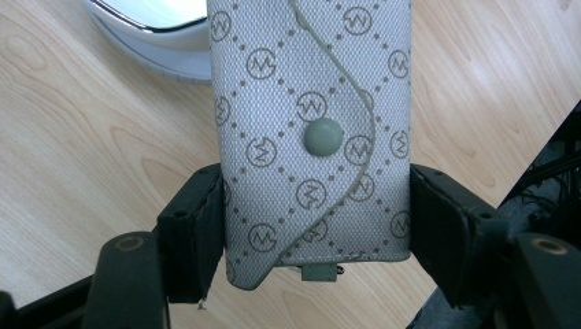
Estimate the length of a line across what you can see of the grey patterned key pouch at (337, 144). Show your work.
True size ≈ 5.3 cm
Endpoints: (219, 144), (409, 144)
Apparent size = 409 − 219 = 190 px
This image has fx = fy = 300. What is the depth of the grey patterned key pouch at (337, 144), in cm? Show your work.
Depth = focal length × true size / apparent size = 300 × 5.3 / 190 = 8.4 cm
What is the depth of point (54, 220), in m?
0.190
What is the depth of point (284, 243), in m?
0.084
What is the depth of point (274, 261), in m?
0.085
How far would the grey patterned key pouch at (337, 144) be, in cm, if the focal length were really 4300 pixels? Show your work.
Depth = focal length × true size / apparent size = 4300 × 5.3 / 190 = 119.9 cm
